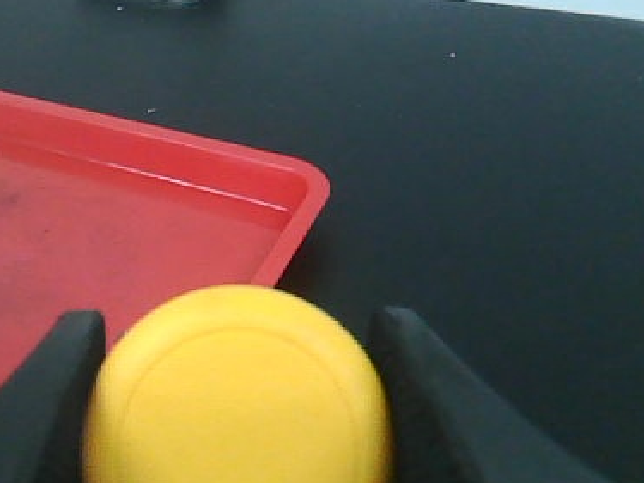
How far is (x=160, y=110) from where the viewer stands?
700mm

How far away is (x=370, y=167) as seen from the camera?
0.65 meters

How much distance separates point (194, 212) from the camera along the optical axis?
591 millimetres

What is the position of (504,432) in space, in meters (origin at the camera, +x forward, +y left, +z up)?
(0.093, -0.018, -0.019)

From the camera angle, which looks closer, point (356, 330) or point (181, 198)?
point (356, 330)

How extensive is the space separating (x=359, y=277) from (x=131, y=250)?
0.15m

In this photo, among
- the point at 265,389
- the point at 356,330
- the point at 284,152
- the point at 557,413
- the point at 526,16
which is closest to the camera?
the point at 265,389

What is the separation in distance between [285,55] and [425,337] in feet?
2.30

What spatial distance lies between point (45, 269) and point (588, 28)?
572mm

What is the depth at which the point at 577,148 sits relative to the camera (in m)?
0.68

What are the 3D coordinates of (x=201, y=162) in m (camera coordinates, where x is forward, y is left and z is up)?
(0.604, 0.086, 0.057)

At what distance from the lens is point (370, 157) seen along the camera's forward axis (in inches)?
25.77

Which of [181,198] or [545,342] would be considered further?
[181,198]

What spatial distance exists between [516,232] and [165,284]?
238 mm

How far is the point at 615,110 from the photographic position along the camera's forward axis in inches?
28.30

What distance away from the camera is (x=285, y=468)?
0.265ft

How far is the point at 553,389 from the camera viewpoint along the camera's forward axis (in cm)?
48.9

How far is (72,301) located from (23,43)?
1.265 ft

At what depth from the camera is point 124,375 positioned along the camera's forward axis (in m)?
0.10

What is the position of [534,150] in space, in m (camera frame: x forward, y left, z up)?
(0.671, -0.162, 0.071)

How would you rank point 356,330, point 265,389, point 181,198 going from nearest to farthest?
point 265,389
point 356,330
point 181,198

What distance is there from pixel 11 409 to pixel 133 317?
426mm

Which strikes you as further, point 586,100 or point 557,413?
point 586,100
